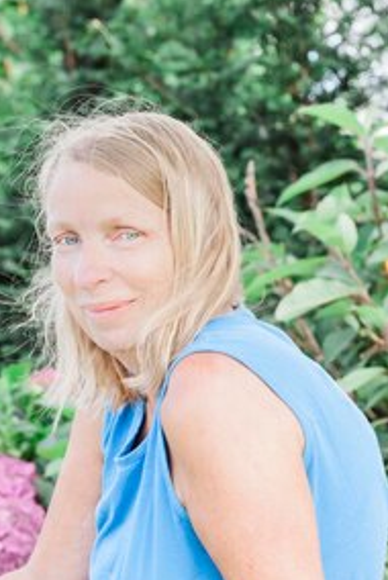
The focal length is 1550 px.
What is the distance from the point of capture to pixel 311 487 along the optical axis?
231 centimetres

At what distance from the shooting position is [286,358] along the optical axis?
2.33m

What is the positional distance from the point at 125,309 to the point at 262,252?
2.12 metres

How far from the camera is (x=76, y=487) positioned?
286 cm

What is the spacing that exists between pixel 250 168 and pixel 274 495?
238cm

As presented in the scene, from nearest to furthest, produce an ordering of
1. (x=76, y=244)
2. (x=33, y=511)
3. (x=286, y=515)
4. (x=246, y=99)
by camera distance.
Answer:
1. (x=286, y=515)
2. (x=76, y=244)
3. (x=33, y=511)
4. (x=246, y=99)

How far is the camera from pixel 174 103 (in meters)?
5.71

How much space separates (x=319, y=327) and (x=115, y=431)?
2151 mm

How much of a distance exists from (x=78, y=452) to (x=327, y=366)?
5.65 feet

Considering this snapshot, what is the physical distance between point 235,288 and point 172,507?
39 cm

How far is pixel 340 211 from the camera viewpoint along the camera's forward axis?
4.50 m

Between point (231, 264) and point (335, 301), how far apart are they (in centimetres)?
191

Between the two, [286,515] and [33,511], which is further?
[33,511]

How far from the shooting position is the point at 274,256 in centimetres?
456

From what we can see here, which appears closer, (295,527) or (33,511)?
(295,527)

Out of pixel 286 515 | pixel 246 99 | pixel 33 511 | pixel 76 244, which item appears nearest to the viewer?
pixel 286 515

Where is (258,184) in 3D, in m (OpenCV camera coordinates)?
(0.23, -0.37, 5.56)

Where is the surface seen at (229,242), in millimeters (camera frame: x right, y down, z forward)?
(57, -76, 2497)

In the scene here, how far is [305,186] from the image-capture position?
4.31 metres

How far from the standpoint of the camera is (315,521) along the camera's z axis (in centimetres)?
221

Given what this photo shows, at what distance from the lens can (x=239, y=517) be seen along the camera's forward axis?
6.94 ft

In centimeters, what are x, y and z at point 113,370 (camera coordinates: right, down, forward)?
(-14, 14, 265)

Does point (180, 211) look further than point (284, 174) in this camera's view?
No
